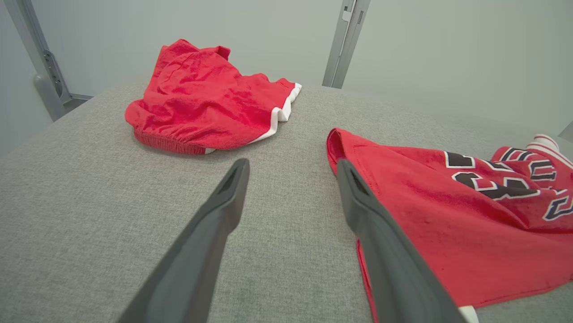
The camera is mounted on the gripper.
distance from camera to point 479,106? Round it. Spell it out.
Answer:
Thirty-one inches
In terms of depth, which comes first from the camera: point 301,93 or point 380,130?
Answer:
Point 380,130
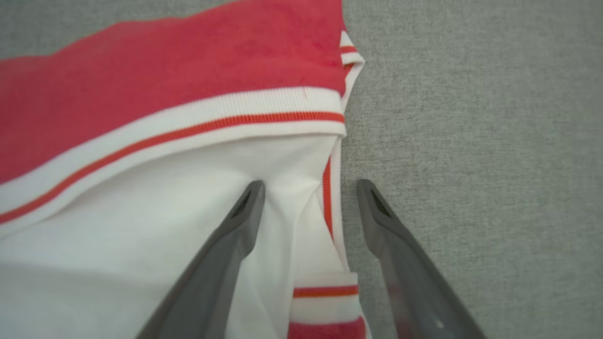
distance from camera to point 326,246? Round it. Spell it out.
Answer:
Four inches
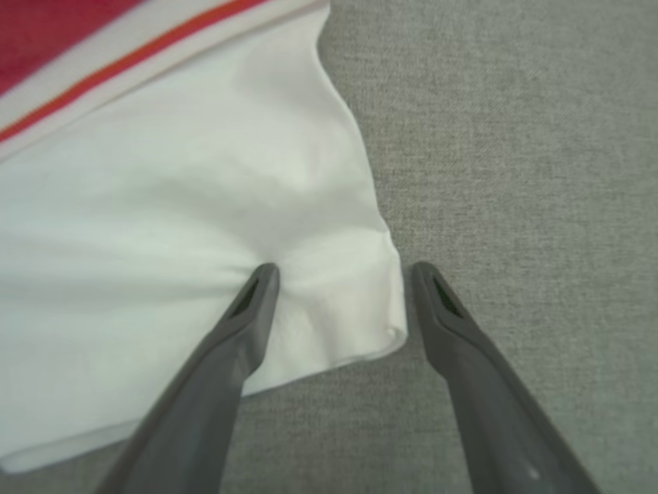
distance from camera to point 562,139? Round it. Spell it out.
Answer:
Four inches
